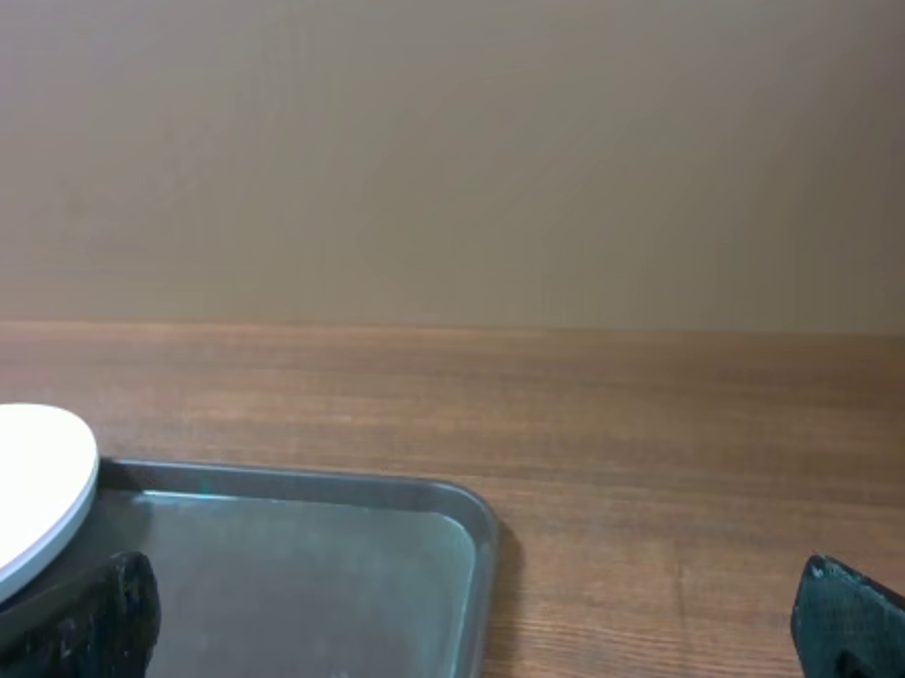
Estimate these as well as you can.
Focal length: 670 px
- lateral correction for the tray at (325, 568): Left
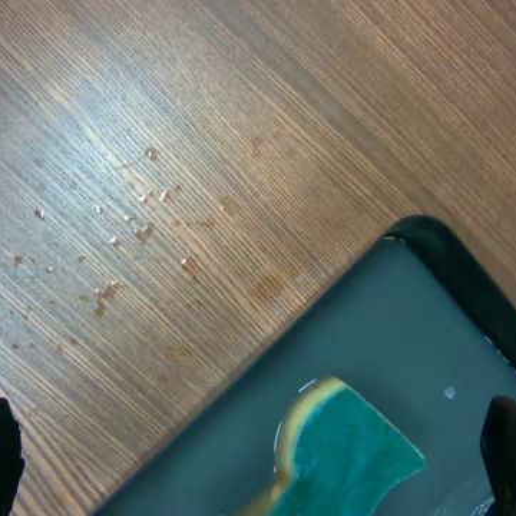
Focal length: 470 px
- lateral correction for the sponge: Right
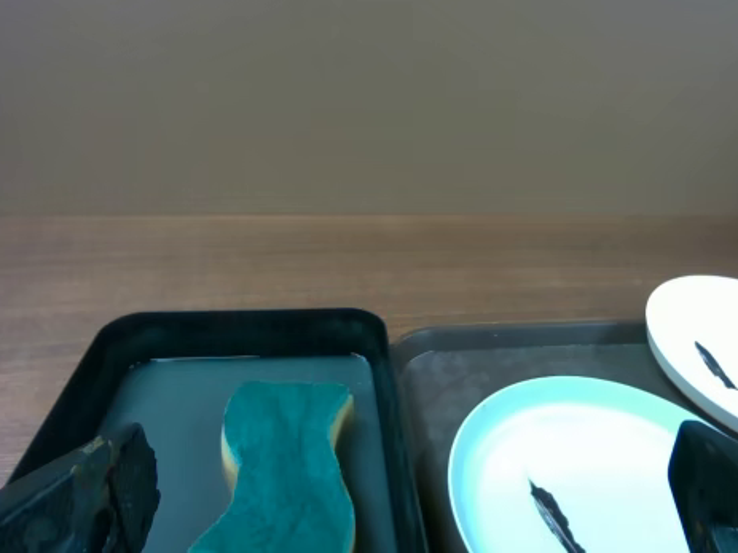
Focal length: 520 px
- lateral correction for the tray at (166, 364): Left
